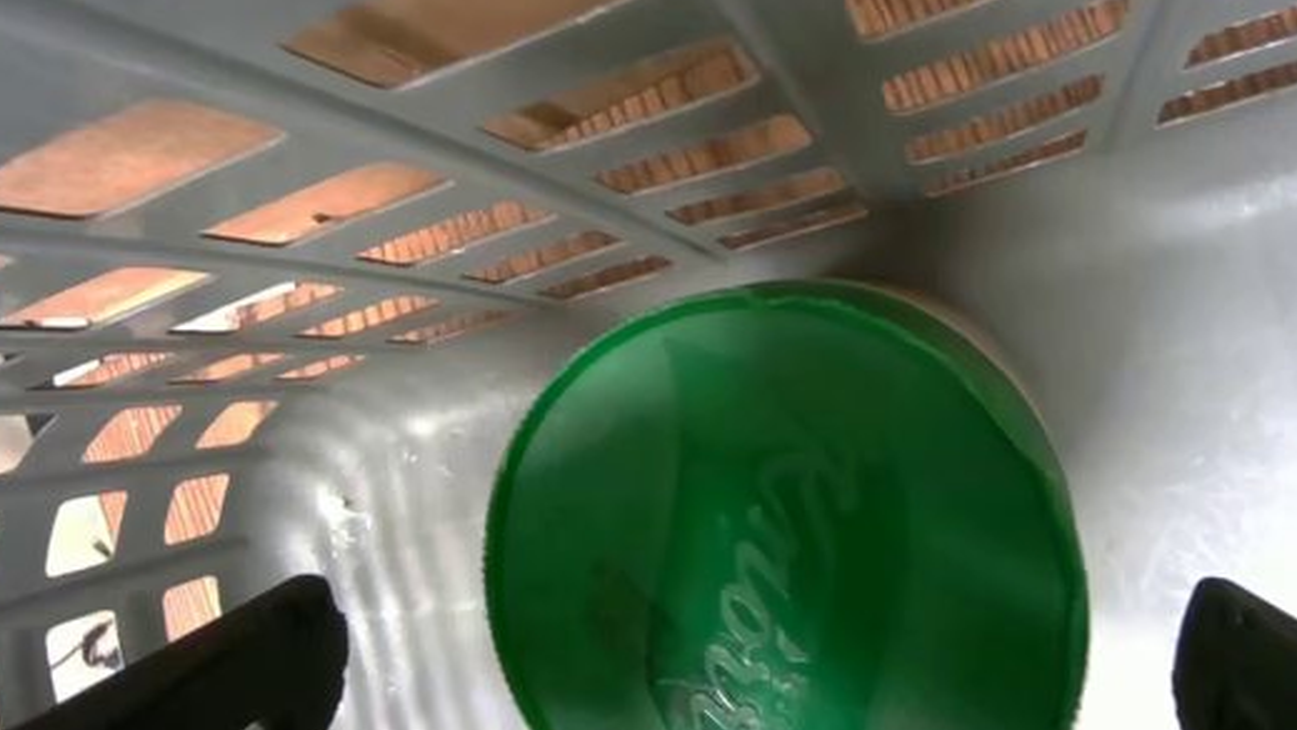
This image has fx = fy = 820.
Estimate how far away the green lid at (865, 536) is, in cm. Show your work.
Actual size ≈ 6.3 cm
Opposite edges: (488, 536), (1075, 536)
Size in the image = 1075 - 488 = 587 px
Distance = focal length * actual size / size in the image = 820 * 6.3 / 587 = 8.8 cm
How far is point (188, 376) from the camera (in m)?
0.151
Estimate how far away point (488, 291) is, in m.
0.144
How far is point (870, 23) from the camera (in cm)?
7.8
